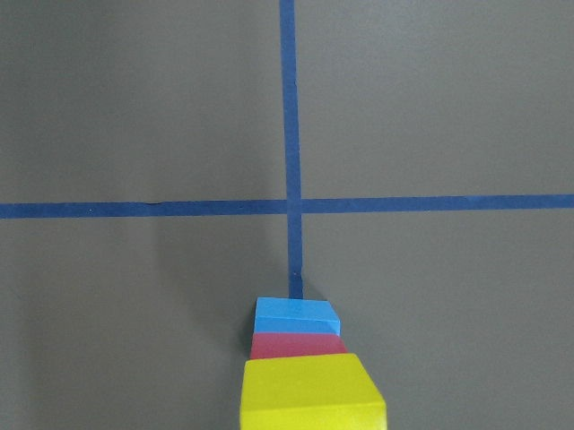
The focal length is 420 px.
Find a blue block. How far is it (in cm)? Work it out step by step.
Location: (278, 315)
Edge pixels: (255, 314), (337, 317)
Size in pixels = sqrt((337 - 255)^2 + (317 - 314)^2) = 82 px
Actual size ≈ 4.9 cm
Distance from the camera = focal length * actual size / size in pixels = 420 * 4.9 / 82 = 25.1 cm
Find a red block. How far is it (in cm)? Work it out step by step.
Location: (267, 345)
Edge pixels: (252, 345), (344, 345)
Size in pixels = 344 - 252 = 92 px
Actual size ≈ 4.9 cm
Distance from the camera = focal length * actual size / size in pixels = 420 * 4.9 / 92 = 22.4 cm
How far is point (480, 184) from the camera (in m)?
0.29
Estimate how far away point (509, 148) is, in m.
0.29
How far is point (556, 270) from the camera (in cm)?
30.0
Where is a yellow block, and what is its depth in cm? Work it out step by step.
Location: (311, 391)
Edge pixels: (242, 391), (378, 391)
Size in pixels = 378 - 242 = 136 px
Actual size ≈ 5.1 cm
Distance from the camera = focal length * actual size / size in pixels = 420 * 5.1 / 136 = 15.8 cm
